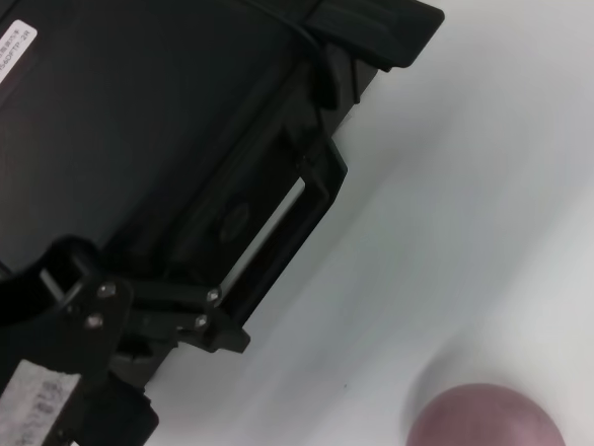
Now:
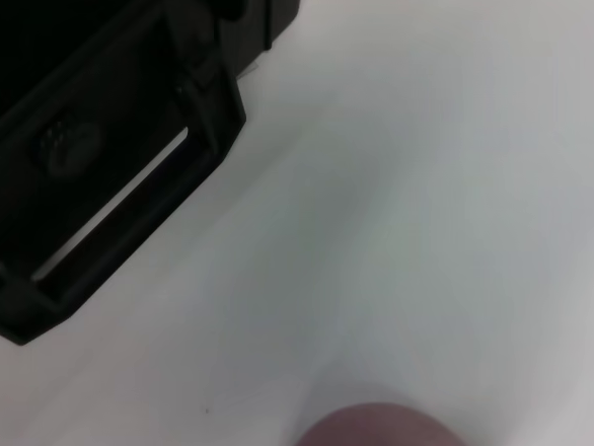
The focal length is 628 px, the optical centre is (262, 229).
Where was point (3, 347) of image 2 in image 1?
[197, 353]
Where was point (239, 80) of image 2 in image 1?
[338, 132]
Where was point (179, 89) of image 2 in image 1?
[298, 165]
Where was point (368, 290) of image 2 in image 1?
[460, 284]
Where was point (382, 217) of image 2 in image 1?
[465, 225]
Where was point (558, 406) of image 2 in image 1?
out of view
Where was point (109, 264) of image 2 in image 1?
[263, 289]
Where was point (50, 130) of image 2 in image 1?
[220, 217]
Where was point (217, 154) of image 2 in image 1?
[329, 198]
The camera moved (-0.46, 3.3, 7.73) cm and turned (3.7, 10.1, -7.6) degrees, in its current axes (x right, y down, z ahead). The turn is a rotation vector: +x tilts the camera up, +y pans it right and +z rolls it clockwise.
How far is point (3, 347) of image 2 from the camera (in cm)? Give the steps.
Same point in image 1: (197, 353)
Lens distortion: small
With the camera's turn undone = (197, 353) rotated by (-3.7, -10.1, 7.6) degrees = (60, 383)
Disparity in x = 60 − 3 = 57 px
Pixels from centre = 60 − 262 = -202 px
Depth = (focal length × move right − pixels from centre × move ahead) / disparity = (628 × (-0.46) − (-202) × 7.73) / 57 = (-288.88 − (-1561.46)) / 57 = 1272.58 / 57 = 22.3 cm
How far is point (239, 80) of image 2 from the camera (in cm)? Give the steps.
Same point in image 1: (338, 132)
Lens distortion: small
With the camera's turn undone = (338, 132) rotated by (-3.7, -10.1, 7.6) degrees = (236, 177)
Disparity in y = 177 − 80 = 97 px
Pixels from centre = 177 − 229 = -52 px
Depth = (focal length × move down − pixels from centre × move ahead) / disparity = (628 × 3.3 − (-52) × 7.73) / 97 = (2072.4 − (-401.96)) / 97 = 2474.36 / 97 = 25.5 cm
